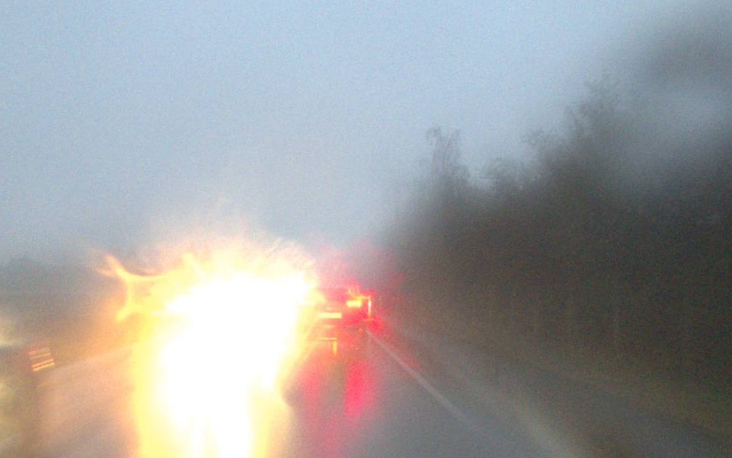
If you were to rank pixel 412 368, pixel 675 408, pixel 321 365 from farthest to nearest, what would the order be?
pixel 321 365, pixel 412 368, pixel 675 408

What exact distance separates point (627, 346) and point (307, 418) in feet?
27.2

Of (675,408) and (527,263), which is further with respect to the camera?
(527,263)

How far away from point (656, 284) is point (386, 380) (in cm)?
631

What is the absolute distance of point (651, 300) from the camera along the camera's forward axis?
23756mm

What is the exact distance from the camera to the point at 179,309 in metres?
36.9

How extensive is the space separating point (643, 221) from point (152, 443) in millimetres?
18927

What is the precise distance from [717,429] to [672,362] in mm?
9177

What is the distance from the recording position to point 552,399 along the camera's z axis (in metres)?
13.3

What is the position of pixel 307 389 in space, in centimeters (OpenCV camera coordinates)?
(-133, 350, 2443)

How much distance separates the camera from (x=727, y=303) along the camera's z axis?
65.8 ft

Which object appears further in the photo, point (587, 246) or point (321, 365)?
point (587, 246)

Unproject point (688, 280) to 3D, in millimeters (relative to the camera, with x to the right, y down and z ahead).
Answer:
(6787, 1044, 22795)

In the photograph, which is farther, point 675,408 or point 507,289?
point 507,289

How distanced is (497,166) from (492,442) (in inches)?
1481

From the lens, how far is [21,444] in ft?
32.5

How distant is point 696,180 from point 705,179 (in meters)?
0.39

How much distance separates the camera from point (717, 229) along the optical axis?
21.0 metres

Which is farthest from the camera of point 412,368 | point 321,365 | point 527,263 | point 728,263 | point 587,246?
point 527,263

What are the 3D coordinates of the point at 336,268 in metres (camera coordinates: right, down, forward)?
(-0.68, 0.87, 24.68)

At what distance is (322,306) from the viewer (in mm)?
24577

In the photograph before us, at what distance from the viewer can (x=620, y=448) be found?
34.6 feet

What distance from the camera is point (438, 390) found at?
16205 mm
